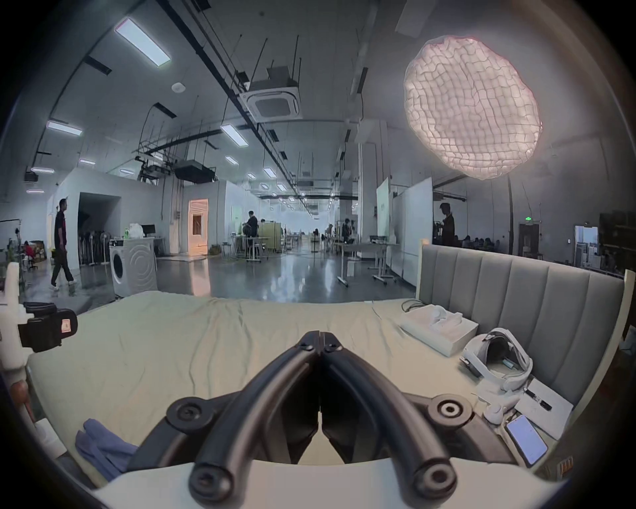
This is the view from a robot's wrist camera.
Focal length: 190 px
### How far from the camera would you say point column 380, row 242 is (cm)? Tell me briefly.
I'd say 353.4 cm.

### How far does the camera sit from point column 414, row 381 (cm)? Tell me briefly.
Somewhere near 41.3 cm.

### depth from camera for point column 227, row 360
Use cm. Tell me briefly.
That's 50.3 cm.

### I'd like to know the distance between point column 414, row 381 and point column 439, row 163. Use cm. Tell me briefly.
Looks like 859.6 cm.

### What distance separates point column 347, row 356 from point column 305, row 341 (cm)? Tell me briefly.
Estimated: 2.4 cm.

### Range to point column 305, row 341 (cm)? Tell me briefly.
9.1 cm from the camera.

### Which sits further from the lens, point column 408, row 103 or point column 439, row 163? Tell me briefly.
point column 439, row 163

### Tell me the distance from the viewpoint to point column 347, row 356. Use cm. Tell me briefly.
The depth is 7.7 cm.

